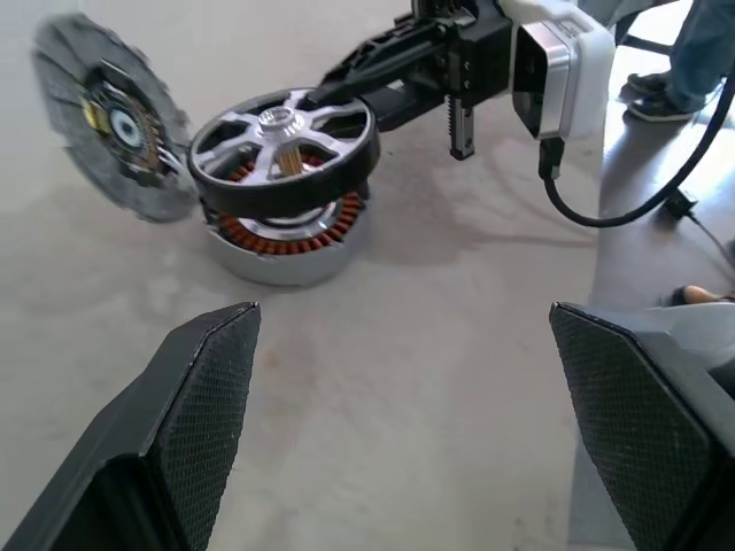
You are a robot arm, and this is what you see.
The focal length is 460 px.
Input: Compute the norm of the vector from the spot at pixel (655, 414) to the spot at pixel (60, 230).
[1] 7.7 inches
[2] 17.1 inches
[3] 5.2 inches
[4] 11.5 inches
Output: [4]
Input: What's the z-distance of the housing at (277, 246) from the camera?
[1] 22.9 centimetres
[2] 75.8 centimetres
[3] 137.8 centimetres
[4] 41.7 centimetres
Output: [1]
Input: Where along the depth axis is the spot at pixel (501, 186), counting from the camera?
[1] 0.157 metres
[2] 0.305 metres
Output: [2]
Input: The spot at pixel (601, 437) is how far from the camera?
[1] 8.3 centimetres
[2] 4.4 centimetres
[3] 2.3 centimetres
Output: [1]
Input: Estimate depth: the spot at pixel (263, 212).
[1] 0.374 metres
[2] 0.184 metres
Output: [2]
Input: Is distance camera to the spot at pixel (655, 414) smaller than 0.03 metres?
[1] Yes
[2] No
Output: [2]
